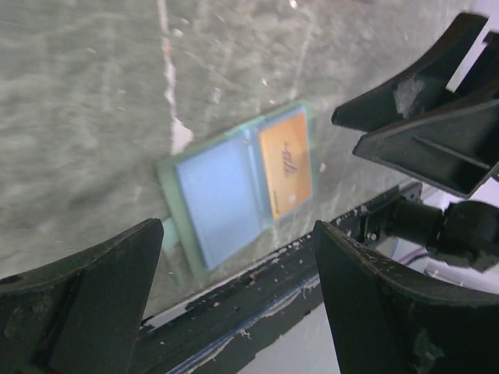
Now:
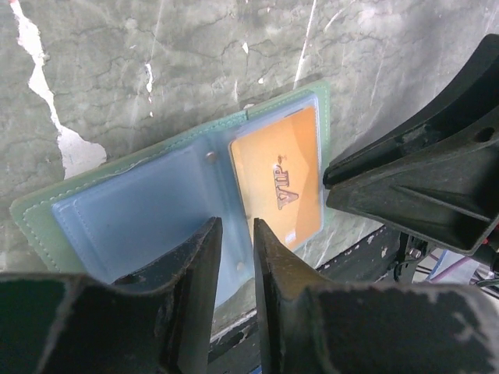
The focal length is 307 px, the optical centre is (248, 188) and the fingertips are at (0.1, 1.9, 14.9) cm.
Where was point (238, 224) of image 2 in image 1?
[261, 187]
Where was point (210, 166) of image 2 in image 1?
[247, 148]
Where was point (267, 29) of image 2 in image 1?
[276, 73]
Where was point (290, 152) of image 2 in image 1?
[291, 140]
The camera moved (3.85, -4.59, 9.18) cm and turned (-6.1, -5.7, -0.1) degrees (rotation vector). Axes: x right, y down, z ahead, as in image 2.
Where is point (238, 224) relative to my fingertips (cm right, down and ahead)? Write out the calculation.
Match in image 1: (261, 187)
Lens distortion: small
Without the rotation = (261, 187) rotated by (6.1, 5.7, 0.1) degrees = (292, 154)
Shift in y = 154 − 224 = -70 px
Pixels from centre = 154 − 188 = -34 px
Depth = (focal length × move down − pixels from centre × move ahead) / shift = (307 × (-4.59) − (-34) × 9.18) / (-70) = (-1409.13 − (-312.12)) / (-70) = -1097.01 / (-70) = 15.7 cm
Right of the camera = (x − centre x) × depth / focal length = (238 − 248) × 15.7 / 307 = -0.5 cm
Down from the camera = (y − centre y) × depth / focal length = (224 − 188) × 15.7 / 307 = 1.8 cm
From the fingertips = (right, down, depth) − fingertips = (-0.5, 1.8, 15.7) − (0.1, 1.9, 14.9) = (-0.6, -0.1, 0.8) cm
Between the fingers? maybe
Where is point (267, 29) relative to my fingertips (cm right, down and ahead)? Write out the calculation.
Match in image 1: (276, 73)
Lens distortion: small
Without the rotation = (276, 73) rotated by (6.1, 5.7, 0.1) degrees = (310, 32)
Shift in x = 310 − 267 = 43 px
Pixels from centre = 310 − 248 = 62 px
Depth = (focal length × move right − pixels from centre × move ahead) / shift = (307 × 3.85 − 62 × 9.18) / 43 = (1181.95 − 569.16) / 43 = 612.79 / 43 = 14.3 cm
Right of the camera = (x − centre x) × depth / focal length = (267 − 248) × 14.3 / 307 = 0.9 cm
Down from the camera = (y − centre y) × depth / focal length = (29 − 188) × 14.3 / 307 = -7.4 cm
From the fingertips = (right, down, depth) − fingertips = (0.9, -7.4, 14.3) − (0.1, 1.9, 14.9) = (0.8, -9.3, -0.6) cm
Between the fingers? no
